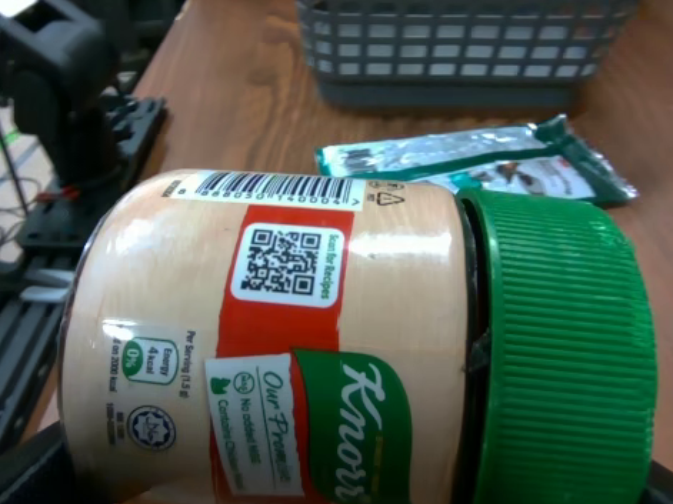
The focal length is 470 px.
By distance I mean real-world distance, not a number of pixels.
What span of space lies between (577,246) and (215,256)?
0.05m

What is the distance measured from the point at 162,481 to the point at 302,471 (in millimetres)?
22

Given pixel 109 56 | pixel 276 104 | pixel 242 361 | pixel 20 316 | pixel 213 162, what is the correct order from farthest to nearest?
1. pixel 276 104
2. pixel 213 162
3. pixel 20 316
4. pixel 109 56
5. pixel 242 361

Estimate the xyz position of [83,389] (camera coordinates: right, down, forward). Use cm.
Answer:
(-3.5, 1.9, 6.4)

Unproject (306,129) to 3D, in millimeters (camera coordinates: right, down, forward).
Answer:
(-35, -142, 537)

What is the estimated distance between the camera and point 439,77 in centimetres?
53.2

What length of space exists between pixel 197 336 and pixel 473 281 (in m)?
0.04

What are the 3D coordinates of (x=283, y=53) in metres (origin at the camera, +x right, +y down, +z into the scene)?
(-0.076, -0.285, 0.663)

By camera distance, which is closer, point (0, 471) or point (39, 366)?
point (0, 471)

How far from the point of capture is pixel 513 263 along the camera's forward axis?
2.64 inches

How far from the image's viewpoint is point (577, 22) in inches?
18.73

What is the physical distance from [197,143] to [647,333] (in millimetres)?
515

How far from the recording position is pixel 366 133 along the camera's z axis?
20.92 inches

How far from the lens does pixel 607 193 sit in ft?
1.48

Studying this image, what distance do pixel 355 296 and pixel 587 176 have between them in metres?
0.48

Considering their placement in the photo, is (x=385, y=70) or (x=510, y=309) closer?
(x=510, y=309)

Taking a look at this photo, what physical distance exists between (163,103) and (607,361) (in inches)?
22.40

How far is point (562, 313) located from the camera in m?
0.06

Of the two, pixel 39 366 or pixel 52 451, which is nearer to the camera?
pixel 52 451

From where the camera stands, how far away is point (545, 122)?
538 millimetres

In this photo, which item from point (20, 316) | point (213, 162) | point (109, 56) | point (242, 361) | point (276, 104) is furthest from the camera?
point (276, 104)

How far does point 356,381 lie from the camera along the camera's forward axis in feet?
0.20

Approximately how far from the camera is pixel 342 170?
462 mm
